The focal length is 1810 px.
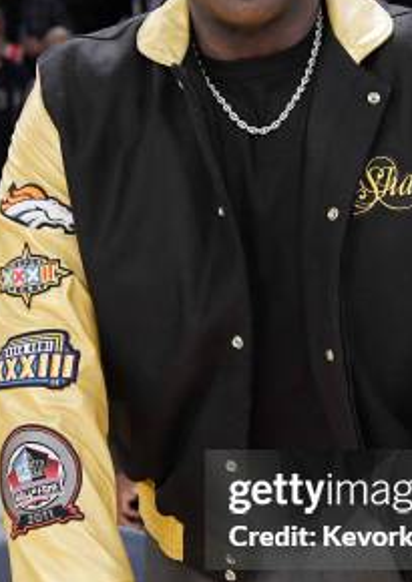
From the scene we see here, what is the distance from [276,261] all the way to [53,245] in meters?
0.26

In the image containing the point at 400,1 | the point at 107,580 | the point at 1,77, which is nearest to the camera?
the point at 107,580

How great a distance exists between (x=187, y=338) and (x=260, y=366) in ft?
0.32

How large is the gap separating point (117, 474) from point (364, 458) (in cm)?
48

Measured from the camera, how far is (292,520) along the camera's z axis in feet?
7.04

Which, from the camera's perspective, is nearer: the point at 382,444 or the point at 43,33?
the point at 382,444

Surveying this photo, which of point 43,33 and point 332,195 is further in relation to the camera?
point 43,33

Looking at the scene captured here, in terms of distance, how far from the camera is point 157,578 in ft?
7.24

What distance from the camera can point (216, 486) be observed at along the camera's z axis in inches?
83.9

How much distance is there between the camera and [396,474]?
214cm

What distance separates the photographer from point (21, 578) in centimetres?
201

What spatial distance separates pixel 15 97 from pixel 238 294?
23.3ft

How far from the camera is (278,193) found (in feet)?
6.96

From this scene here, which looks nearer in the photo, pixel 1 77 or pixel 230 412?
pixel 230 412

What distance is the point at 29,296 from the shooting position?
208 cm

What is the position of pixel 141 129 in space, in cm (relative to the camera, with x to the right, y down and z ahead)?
(-8, -19, 215)

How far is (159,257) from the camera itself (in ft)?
6.92

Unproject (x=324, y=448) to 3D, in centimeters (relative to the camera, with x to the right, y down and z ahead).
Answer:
(14, 19, 213)

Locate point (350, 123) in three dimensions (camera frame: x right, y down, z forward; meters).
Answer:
(0.17, -0.20, 2.12)

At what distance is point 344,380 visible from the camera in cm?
207

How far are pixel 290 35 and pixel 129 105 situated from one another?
0.68ft

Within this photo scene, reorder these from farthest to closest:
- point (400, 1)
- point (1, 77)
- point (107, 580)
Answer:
point (400, 1) → point (1, 77) → point (107, 580)

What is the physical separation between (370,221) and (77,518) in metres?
0.48
